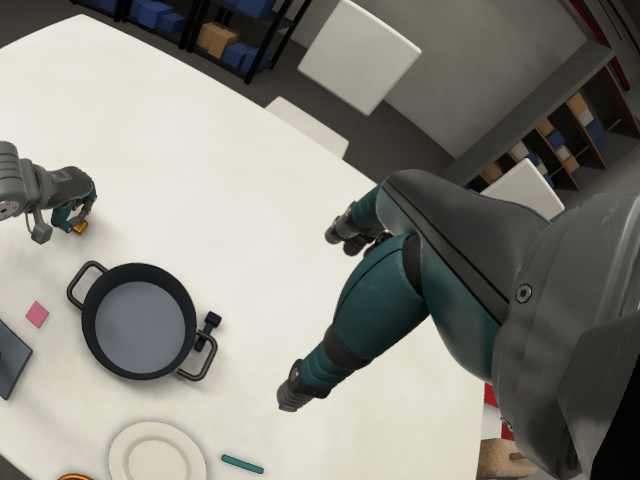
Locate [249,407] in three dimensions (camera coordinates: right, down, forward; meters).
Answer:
(-0.116, 0.274, 0.430)

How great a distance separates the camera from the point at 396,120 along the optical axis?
11.181ft

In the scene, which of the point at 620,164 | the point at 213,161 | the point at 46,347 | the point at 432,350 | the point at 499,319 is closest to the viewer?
the point at 499,319

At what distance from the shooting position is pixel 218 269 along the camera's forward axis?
53.0 centimetres

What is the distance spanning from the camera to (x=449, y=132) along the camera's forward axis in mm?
3623

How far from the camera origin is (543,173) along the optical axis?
242.5 centimetres

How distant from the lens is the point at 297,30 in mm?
3170

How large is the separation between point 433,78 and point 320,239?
348.6 cm

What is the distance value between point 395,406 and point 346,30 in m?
1.421

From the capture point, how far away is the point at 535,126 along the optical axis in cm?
205.5

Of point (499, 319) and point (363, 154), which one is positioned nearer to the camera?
point (499, 319)

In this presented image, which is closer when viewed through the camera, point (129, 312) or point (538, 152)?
point (129, 312)

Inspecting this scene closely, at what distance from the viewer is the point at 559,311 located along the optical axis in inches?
1.37

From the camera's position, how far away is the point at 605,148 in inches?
81.25

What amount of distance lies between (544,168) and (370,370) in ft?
9.804

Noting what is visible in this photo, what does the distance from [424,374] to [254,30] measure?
12.420 ft

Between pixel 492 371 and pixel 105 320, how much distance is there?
1.642 ft

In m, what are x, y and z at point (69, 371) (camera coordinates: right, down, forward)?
(-0.374, 0.196, 0.306)

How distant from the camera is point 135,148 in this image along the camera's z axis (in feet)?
1.812

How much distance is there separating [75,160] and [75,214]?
0.137m

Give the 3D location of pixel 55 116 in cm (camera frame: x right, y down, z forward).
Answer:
(-61.9, -28.9, 46.5)

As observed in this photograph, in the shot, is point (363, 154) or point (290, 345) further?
point (363, 154)

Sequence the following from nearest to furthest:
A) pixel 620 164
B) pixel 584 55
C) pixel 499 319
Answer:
1. pixel 499 319
2. pixel 584 55
3. pixel 620 164
